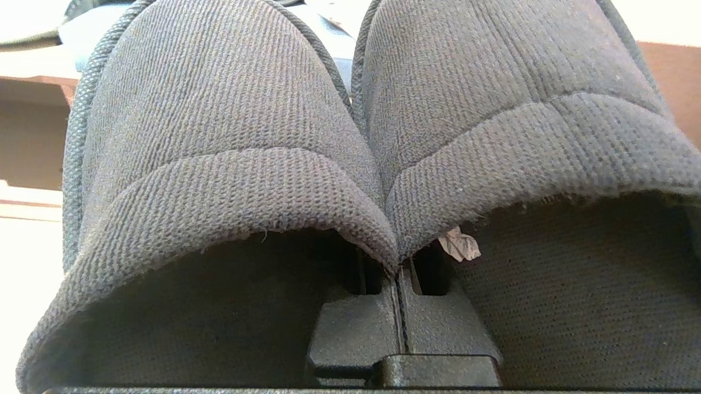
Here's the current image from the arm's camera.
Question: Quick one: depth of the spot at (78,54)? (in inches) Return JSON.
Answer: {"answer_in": 28.0}

